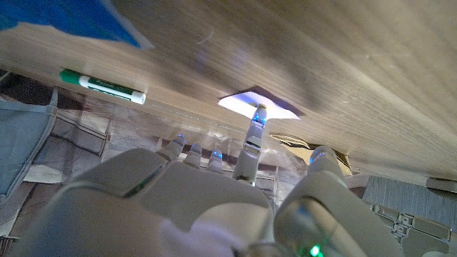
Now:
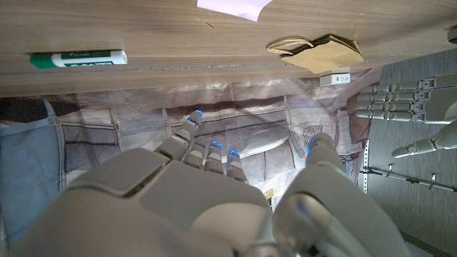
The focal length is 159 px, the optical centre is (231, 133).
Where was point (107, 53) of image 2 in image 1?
[129, 91]
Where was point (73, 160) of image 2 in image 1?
[47, 155]
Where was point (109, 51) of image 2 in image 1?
[132, 90]
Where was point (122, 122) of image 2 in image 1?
[115, 135]
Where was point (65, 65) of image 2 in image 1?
[88, 87]
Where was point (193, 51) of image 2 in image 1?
[206, 113]
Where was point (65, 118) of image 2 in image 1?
[63, 112]
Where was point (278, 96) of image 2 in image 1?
[271, 165]
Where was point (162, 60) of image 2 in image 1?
[176, 108]
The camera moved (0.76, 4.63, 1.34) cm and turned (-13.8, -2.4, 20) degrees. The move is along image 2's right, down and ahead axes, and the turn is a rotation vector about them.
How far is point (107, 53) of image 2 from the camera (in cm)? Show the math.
In image 1: (129, 91)
Lens distortion: small, but non-square pixels can throw off triangulation
Depth ≈ 23.7 cm
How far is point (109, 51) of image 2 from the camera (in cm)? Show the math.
In image 1: (132, 90)
Lens distortion: small, but non-square pixels can throw off triangulation
Depth ≈ 24.0 cm
